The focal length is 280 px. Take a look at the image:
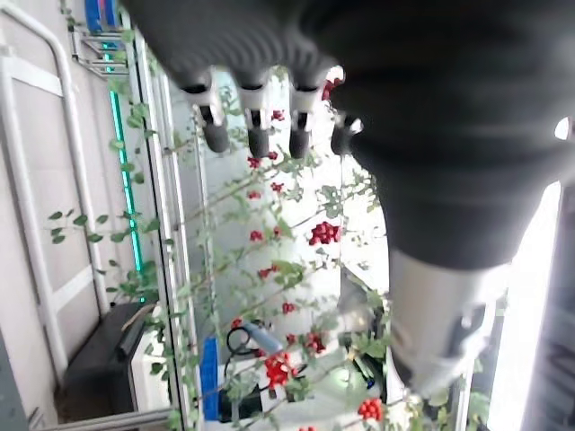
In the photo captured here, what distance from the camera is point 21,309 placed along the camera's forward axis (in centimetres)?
99.2

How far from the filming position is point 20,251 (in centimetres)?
101.2

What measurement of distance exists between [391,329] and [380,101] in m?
0.084

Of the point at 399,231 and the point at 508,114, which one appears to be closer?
the point at 508,114

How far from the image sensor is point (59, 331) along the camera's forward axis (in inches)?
47.99

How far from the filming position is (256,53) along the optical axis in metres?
0.093

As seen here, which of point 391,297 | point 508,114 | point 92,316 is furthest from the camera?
point 92,316

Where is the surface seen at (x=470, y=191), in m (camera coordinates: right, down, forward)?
(0.042, -0.009, 0.067)

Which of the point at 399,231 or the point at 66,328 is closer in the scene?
the point at 399,231

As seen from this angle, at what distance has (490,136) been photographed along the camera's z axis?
60mm

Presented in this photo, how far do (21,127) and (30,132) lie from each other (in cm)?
6.0

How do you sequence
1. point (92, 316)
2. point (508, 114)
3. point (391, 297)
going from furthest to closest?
point (92, 316), point (391, 297), point (508, 114)

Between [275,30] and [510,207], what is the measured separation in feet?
0.260

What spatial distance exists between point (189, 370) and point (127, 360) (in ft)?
2.250

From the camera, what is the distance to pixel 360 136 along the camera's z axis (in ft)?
0.268

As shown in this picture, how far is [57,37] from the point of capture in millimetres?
1279

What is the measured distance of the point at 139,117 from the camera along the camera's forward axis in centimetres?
55.9

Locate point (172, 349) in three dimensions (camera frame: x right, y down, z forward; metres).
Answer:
(-0.287, 0.287, 0.671)

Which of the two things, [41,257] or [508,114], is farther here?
[41,257]

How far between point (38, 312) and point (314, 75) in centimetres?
143.3

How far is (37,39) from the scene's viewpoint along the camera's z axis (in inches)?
44.48

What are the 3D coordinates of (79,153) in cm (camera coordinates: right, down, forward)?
(-109.5, -38.5, 145.1)

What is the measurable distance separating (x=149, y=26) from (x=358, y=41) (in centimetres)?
6.3
